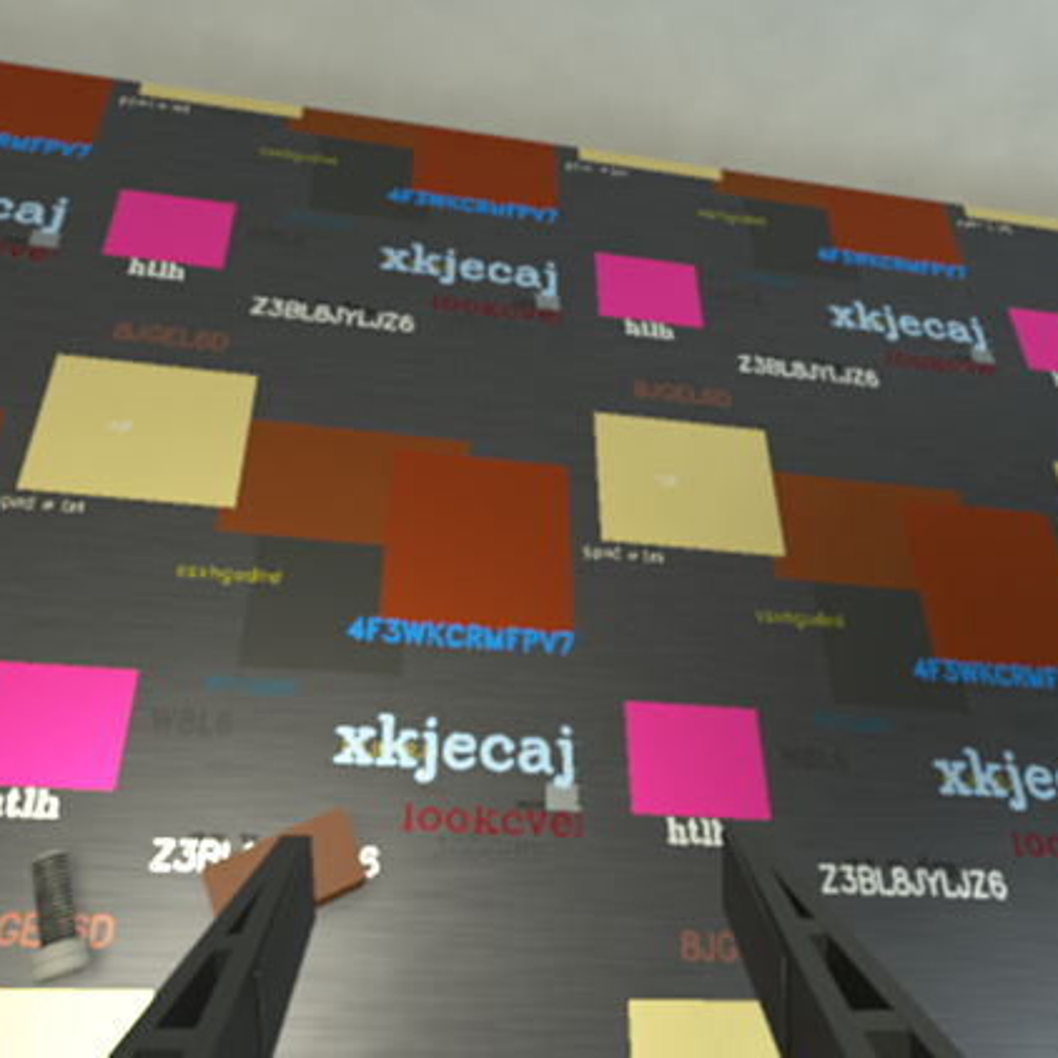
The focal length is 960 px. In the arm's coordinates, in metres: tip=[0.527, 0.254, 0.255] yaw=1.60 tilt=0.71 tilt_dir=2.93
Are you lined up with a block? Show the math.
Block: pixel (329, 861)
Going straight down, the gripper lands at: (391, 968)
Offset right in the image: about -0.024 m
Offset up in the image: about 0.031 m
Image right, in the arm's axes = (cos(yaw), sin(yaw)) = (cos(1.60), sin(1.60)) = (-0.029, 1.000)
Image up, in the arm's axes = (-sin(yaw), cos(yaw)) = (-1.000, -0.029)
Move = offset right * image right + offset up * image up = -0.024 * (-0.029, 1.000) + 0.031 * (-1.000, -0.029) = (-0.030, -0.025) m
New position = tip + move = (0.527, 0.254) + (-0.030, -0.025) = (0.497, 0.229) m
Length of the move = sqrt((-0.030)^2 + (-0.025)^2) = 0.039 m
Lined up (within 0.02 m)? 0.039 >= 0.02, so no
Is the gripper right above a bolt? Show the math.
Bolt: pixel (56, 923)
Going straight down, the gripper lands at: (391, 968)
Offset right in the image: about -0.111 m
Offset up in the image: about 0.013 m
Image right, in the arm's axes = (cos(yaw), sin(yaw)) = (cos(1.60), sin(1.60)) = (-0.029, 1.000)
Image up, in the arm's axes = (-sin(yaw), cos(yaw)) = (-1.000, -0.029)
Move = offset right * image right + offset up * image up = -0.111 * (-0.029, 1.000) + 0.013 * (-1.000, -0.029) = (-0.010, -0.111) m
New position = tip + move = (0.527, 0.254) + (-0.010, -0.111) = (0.517, 0.143) m
Length of the move = sqrt((-0.010)^2 + (-0.111)^2) = 0.111 m
Lined up (within 0.02 m)? 0.111 >= 0.02, so no
